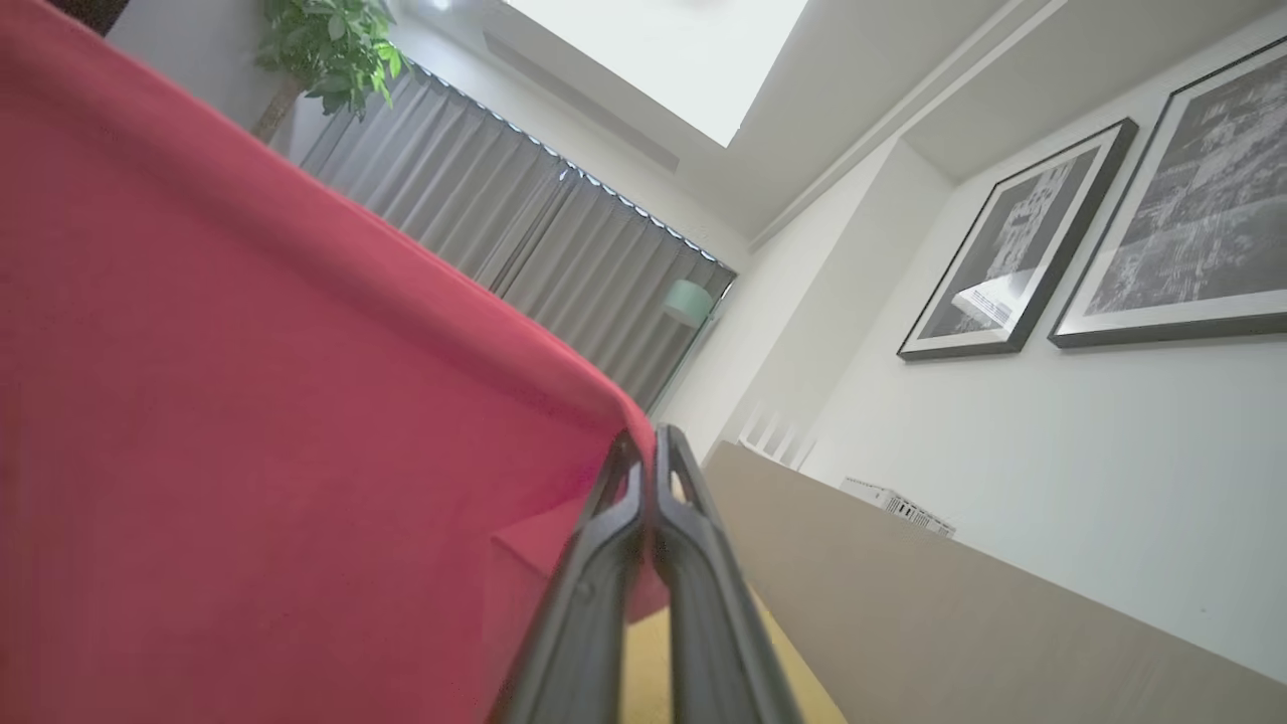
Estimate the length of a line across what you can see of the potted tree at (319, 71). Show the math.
True size ≈ 70.2 cm
Endpoints: (271, 71), (399, 71)
Apparent size = 399 - 271 = 128 px
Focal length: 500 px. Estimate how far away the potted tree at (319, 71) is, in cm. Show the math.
Distance from the camera = focal length * true size / apparent size = 500 * 70.2 / 128 = 274.2 cm
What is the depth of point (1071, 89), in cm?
126.8
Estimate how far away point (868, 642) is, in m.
0.629
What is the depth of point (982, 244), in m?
1.358
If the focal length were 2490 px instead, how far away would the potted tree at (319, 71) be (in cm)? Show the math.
Distance from the camera = focal length * true size / apparent size = 2490 * 70.2 / 128 = 1365.6 cm
